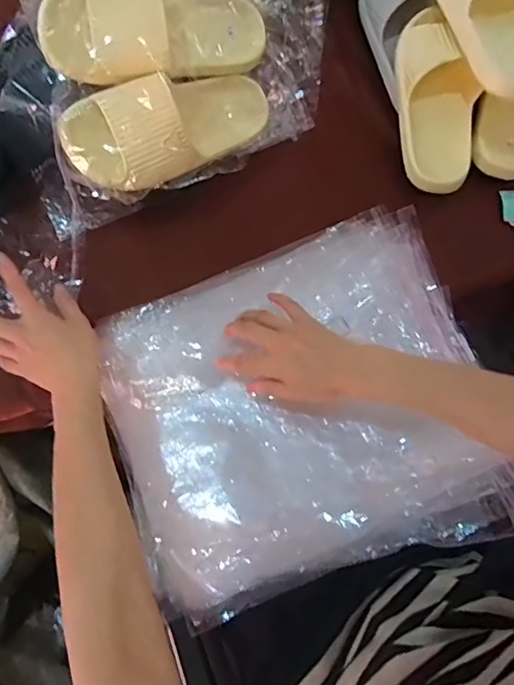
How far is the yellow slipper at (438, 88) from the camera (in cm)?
61.8
